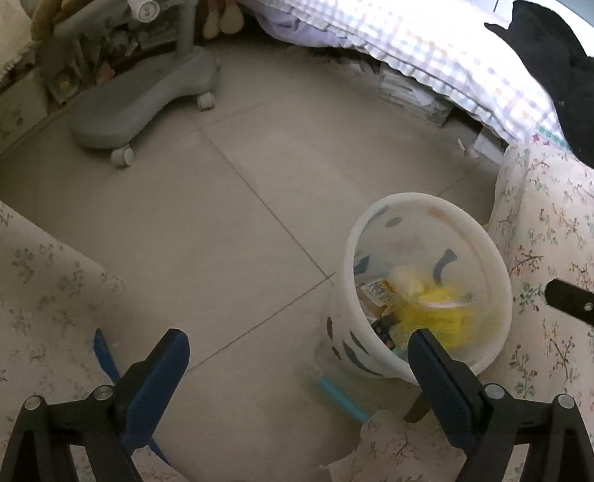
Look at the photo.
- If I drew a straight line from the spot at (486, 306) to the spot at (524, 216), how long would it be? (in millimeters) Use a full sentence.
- In the real scene, the spot at (486, 306) and the spot at (524, 216) are separated by 139 millimetres, point to point.
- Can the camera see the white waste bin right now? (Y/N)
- Y
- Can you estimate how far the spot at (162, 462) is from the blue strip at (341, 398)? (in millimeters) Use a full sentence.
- Taking depth into account, the blue strip at (341, 398) and the spot at (162, 462) are 292 millimetres apart.
